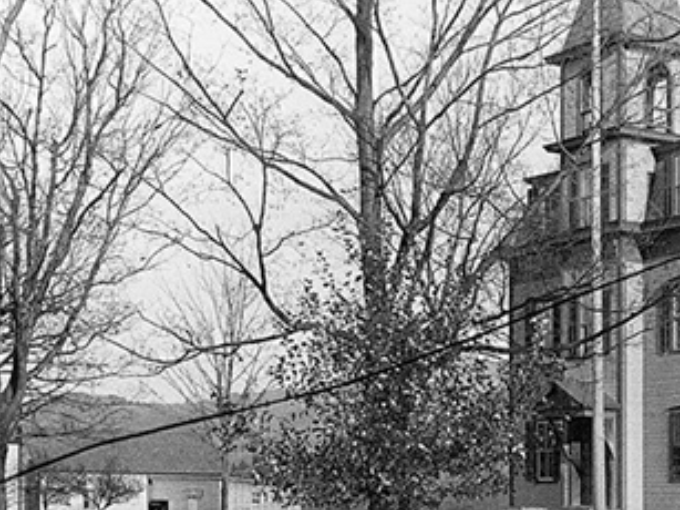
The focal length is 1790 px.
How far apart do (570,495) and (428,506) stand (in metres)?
22.3

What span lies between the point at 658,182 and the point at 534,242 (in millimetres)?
18696

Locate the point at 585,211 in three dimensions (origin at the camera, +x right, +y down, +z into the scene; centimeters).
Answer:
(518, -91, 3763)

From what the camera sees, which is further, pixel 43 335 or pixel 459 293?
pixel 43 335

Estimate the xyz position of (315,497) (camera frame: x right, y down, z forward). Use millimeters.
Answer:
(-259, 2596, 19209)

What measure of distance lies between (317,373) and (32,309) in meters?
6.43

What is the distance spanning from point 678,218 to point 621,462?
5.55m

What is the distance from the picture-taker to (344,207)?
21.5 m

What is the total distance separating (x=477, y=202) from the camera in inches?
838

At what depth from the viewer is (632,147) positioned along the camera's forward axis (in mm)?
39686

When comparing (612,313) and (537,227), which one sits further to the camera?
(612,313)

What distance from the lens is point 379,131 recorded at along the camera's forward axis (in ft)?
70.8

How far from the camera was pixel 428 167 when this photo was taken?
21.7 metres

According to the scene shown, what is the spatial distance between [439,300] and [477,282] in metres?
1.64

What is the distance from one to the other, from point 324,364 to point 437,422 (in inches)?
54.3

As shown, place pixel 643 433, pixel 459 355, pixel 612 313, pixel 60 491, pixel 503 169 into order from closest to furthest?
pixel 459 355, pixel 503 169, pixel 612 313, pixel 643 433, pixel 60 491

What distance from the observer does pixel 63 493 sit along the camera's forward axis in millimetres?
70683

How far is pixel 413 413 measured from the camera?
706 inches

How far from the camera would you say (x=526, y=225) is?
21.3 metres

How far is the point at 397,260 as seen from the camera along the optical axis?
19271 mm

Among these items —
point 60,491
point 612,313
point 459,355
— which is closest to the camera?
point 459,355

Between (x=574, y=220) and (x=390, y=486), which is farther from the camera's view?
(x=574, y=220)

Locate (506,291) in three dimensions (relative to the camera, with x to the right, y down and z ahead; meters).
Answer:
(2.14, 0.47, 23.08)
